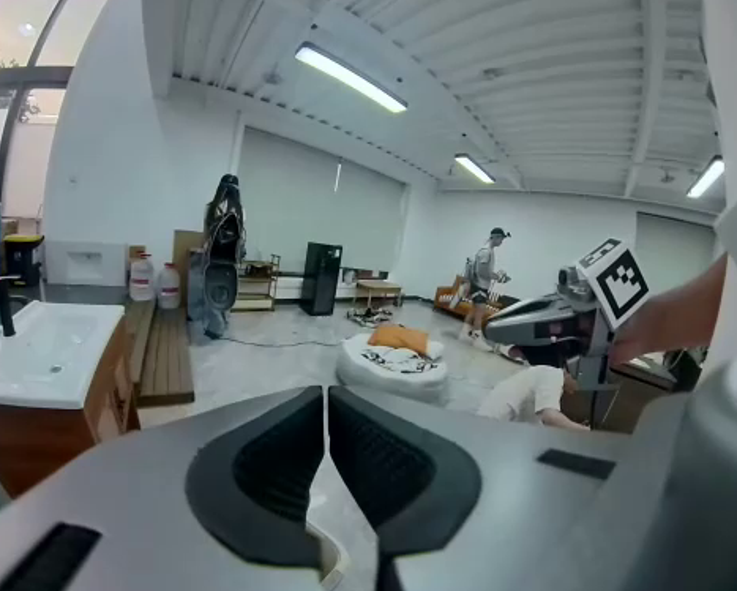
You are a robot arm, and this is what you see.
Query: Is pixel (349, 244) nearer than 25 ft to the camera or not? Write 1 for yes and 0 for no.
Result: 1
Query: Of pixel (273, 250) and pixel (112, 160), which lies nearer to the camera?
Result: pixel (112, 160)
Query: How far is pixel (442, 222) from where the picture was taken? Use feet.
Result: 17.5 ft
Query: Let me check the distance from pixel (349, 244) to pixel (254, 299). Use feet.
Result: 6.5 ft
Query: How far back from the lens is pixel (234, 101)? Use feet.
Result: 7.0 ft
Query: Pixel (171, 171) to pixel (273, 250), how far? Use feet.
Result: 5.8 ft
